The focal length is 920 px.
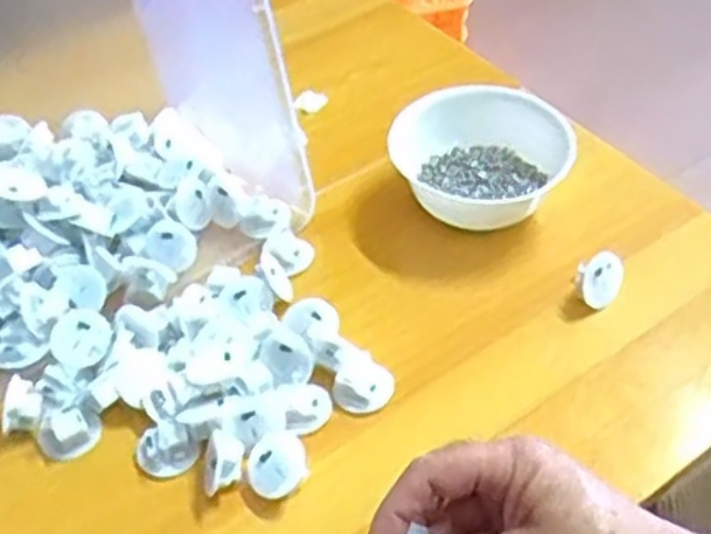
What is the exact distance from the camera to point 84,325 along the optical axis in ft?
1.746

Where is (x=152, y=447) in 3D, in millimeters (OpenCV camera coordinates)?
(-106, 94, 489)

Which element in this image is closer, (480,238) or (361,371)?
(361,371)

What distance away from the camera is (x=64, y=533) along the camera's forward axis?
1.554 feet

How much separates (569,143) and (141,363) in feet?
0.963

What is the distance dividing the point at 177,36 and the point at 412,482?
0.364 meters

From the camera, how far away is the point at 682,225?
0.590 m

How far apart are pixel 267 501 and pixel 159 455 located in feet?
0.207

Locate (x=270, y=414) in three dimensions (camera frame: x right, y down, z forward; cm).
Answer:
(-4.5, 7.8, 49.1)

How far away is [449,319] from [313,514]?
142 mm

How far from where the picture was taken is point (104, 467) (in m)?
0.493

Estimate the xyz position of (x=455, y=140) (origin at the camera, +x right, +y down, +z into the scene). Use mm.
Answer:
(68, -86, 625)

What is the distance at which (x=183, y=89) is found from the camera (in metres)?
0.648

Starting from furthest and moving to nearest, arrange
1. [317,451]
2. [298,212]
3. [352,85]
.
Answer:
[352,85] → [298,212] → [317,451]

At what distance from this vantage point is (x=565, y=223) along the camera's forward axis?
592 mm

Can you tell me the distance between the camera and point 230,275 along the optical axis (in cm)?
56.0

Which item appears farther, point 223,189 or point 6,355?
point 223,189

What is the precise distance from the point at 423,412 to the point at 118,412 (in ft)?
0.545

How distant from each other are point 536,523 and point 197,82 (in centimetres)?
39.4

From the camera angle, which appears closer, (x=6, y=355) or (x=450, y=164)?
(x=6, y=355)

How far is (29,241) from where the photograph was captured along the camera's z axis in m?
0.555

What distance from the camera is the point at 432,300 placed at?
0.555 meters

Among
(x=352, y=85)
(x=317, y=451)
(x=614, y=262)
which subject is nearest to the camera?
(x=317, y=451)
